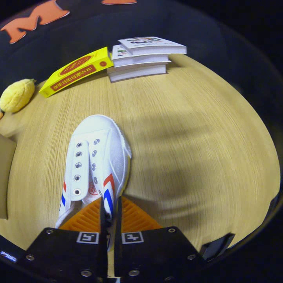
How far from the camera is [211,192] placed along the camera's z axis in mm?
139

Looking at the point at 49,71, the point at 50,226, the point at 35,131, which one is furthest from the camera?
the point at 49,71

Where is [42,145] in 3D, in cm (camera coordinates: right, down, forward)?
(-20.9, 0.8, 21.8)

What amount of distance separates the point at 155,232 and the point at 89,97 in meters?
0.323

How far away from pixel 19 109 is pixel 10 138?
166 millimetres

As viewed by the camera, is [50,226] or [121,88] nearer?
[50,226]

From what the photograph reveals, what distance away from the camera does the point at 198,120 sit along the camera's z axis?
0.210 meters

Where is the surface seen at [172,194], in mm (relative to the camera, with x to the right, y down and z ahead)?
(42, 74, 146)

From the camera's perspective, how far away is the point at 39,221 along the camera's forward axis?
0.124 metres

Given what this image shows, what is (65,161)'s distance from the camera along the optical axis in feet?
0.628

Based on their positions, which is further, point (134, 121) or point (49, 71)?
point (49, 71)

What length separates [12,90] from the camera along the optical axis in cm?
24.9

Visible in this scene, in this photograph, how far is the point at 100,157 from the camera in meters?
0.138

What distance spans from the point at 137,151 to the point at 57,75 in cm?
40.2

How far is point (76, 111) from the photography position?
261 millimetres

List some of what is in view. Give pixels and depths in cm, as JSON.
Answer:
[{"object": "white canvas shoe", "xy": [95, 156], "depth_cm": 14.1}, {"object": "wooden table", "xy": [188, 149], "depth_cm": 18.2}, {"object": "yellow book", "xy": [76, 71], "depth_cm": 27.8}, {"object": "yellow plush", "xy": [17, 95], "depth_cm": 27.0}]

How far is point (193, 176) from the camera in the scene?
6.18 inches

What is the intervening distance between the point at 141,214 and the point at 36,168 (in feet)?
0.752
